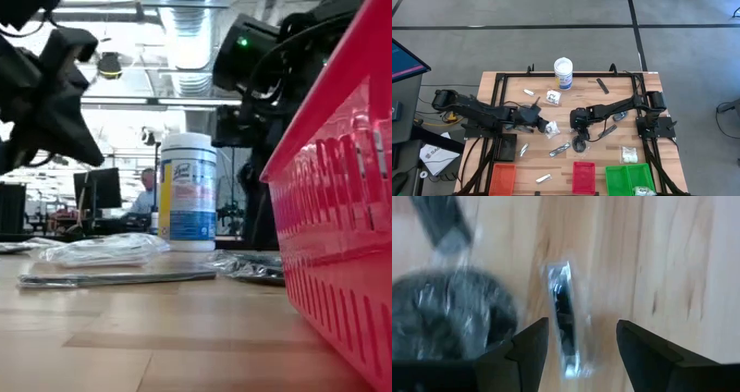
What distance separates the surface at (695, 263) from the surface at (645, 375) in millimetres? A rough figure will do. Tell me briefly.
Approximately 105 mm.

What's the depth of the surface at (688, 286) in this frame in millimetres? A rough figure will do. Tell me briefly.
It's 132 mm away.

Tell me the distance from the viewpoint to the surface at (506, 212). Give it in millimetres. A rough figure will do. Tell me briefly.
Estimated at 129 mm.

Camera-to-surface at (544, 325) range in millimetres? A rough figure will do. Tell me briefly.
The camera is 92 mm from the surface at (544, 325).

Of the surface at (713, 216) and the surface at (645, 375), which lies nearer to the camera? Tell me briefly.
The surface at (645, 375), it seems.

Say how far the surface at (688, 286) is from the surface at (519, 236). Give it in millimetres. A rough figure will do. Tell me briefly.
Somewhere around 131 mm.

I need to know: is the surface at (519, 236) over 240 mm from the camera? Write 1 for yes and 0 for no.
0

